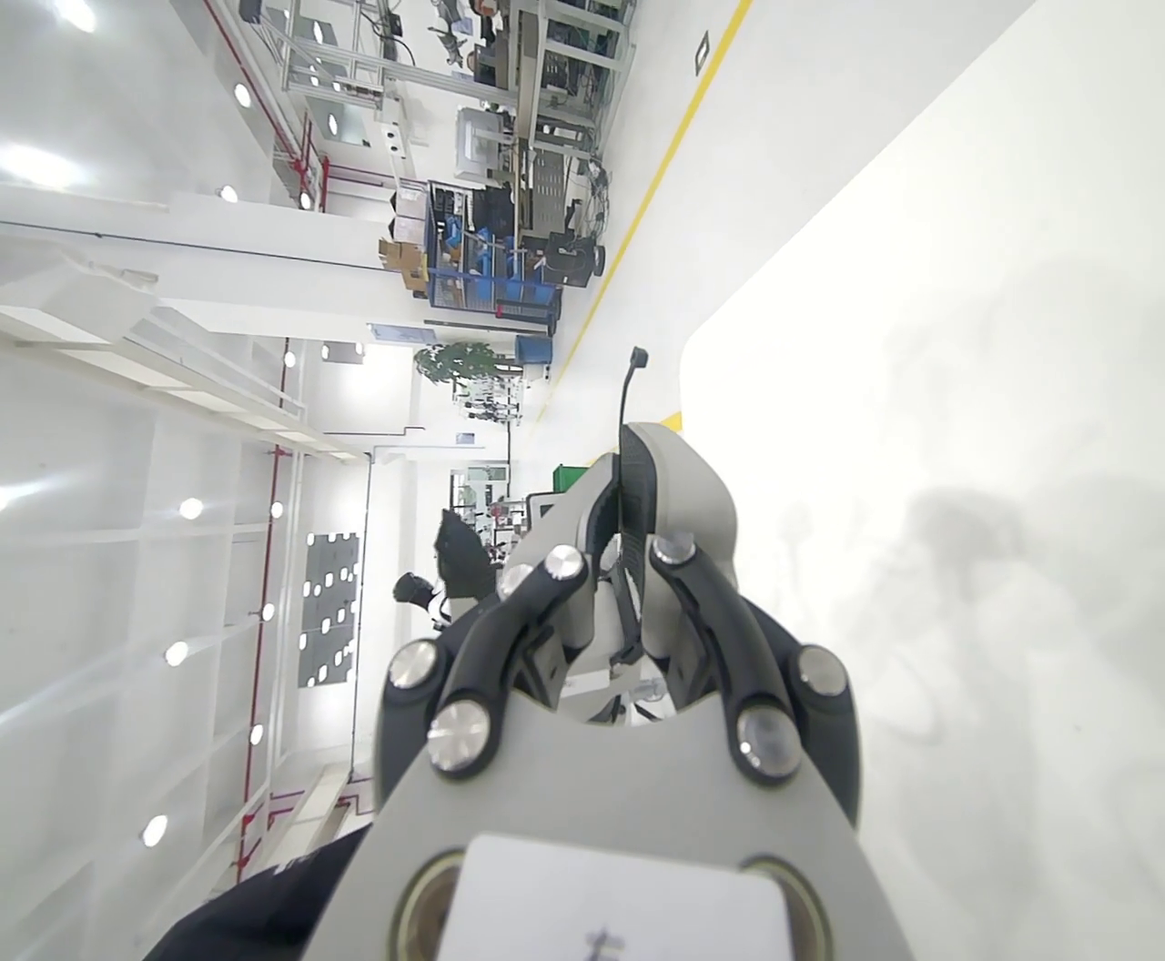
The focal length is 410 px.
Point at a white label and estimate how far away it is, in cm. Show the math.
Pixel: (625, 901)
Endpoints: (453, 898), (784, 898)
Size in pixels = 784 - 453 = 331 px
Actual size ~ 3.7 cm
Depth = focal length * actual size / size in pixels = 410 * 3.7 / 331 = 4.6 cm
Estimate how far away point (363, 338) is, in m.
4.90
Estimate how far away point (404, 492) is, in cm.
661.5
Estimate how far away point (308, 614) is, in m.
6.07
